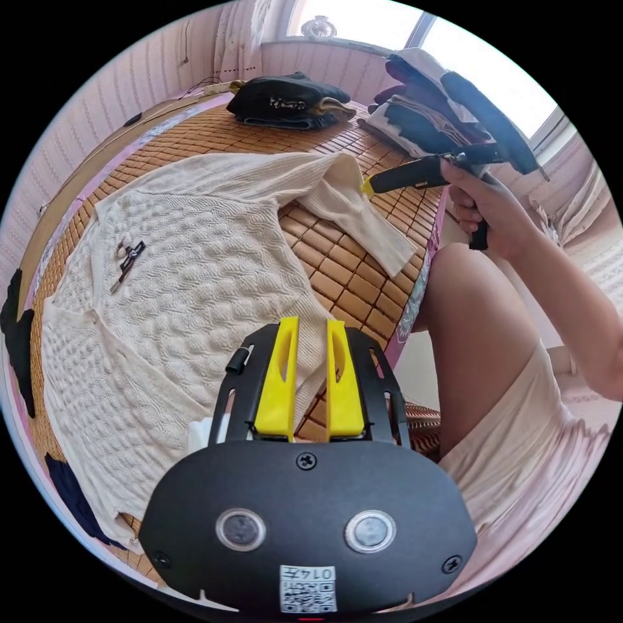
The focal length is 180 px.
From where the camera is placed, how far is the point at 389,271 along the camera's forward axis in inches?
8.38

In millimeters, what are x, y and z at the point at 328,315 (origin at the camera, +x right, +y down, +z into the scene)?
(14, -3, 177)

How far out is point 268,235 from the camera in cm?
18.2

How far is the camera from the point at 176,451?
11.6 cm

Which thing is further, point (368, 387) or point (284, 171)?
point (284, 171)

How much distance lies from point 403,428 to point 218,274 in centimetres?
19.9

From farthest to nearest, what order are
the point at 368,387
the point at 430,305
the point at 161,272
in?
the point at 430,305, the point at 161,272, the point at 368,387

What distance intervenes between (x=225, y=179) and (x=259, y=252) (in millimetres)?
152

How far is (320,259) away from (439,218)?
287 millimetres

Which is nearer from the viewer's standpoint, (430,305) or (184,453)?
(184,453)

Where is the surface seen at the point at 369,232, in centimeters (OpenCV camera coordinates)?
(7.4, -11.5, 22.4)

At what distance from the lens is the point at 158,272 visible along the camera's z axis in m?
0.166

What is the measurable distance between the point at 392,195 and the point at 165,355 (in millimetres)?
400

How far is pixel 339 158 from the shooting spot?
190mm

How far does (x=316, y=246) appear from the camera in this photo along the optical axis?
0.207m

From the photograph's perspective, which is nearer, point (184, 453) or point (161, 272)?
point (184, 453)

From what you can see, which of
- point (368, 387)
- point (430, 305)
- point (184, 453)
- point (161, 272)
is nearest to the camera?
point (368, 387)

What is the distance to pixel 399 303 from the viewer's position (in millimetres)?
209

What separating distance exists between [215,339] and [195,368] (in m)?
0.035

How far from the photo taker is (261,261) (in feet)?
0.586

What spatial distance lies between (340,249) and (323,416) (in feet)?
0.614

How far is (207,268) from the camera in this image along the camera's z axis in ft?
0.570

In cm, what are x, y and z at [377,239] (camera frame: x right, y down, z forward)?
(8.4, -10.4, 22.3)
